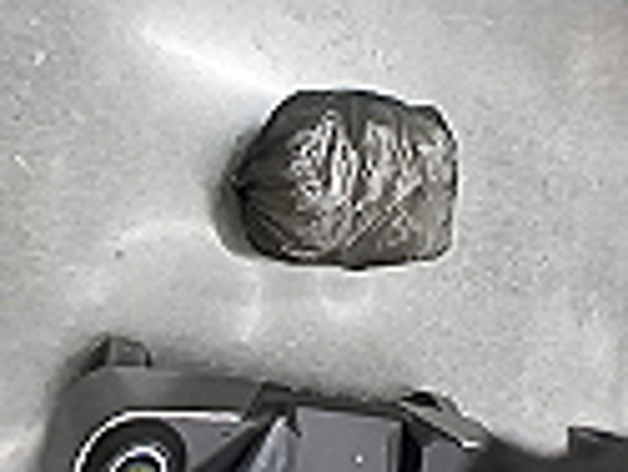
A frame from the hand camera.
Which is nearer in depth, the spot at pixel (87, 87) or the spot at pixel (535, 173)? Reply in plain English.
Going with the spot at pixel (87, 87).
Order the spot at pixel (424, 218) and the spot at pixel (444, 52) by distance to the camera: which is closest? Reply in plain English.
The spot at pixel (424, 218), it seems.
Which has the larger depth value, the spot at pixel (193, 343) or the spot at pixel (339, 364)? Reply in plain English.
The spot at pixel (339, 364) is farther.
